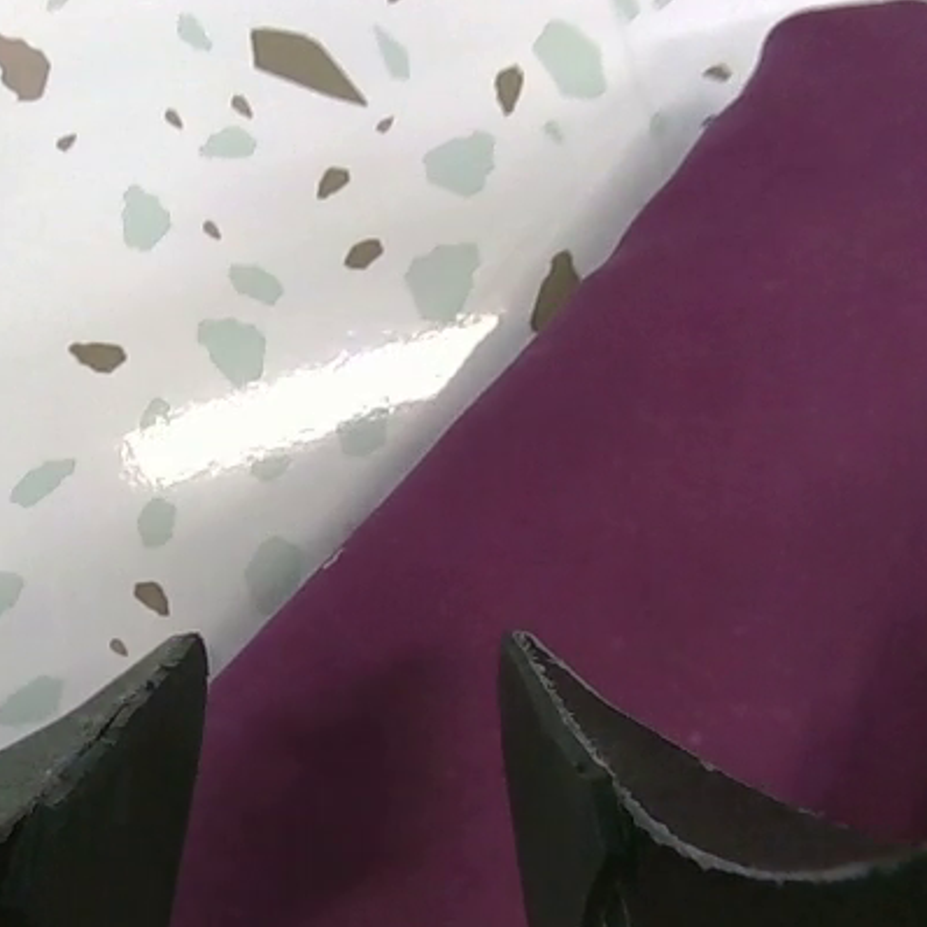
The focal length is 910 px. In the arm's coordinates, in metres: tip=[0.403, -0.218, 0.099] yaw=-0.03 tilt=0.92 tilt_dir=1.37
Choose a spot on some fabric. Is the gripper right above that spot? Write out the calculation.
Fabric: at (800, 483)
Going straight down, the gripper lands at: (323, 630)
Offset right in the picture ≈ 0.095 m
Offset up in the picture ≈ 0.030 m
Picture right, in the arm's axes = (cos(yaw), sin(yaw)) = (cos(-0.03), sin(-0.03)) = (1.000, -0.030)
Picture up, in the arm's axes = (-sin(yaw), cos(yaw)) = (0.030, 1.000)
Move = offset right × picture right + offset up × picture up = 0.095 × (1.000, -0.030) + 0.030 × (0.030, 1.000) = (0.096, 0.027) m
Target = tip + move = (0.403, -0.218) + (0.096, 0.027) = (0.499, -0.191) m
Length of the move = √(0.096² + 0.027²) = 0.100 m
Lined up (within 0.02 m)? 0.100 ≥ 0.02, so no
